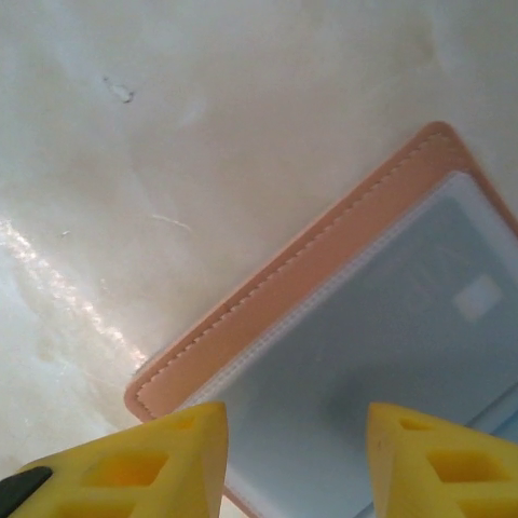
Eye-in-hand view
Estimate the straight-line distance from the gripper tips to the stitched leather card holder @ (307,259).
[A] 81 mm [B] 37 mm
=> [B] 37 mm
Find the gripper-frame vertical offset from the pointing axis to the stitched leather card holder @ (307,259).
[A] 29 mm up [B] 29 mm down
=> [A] 29 mm up
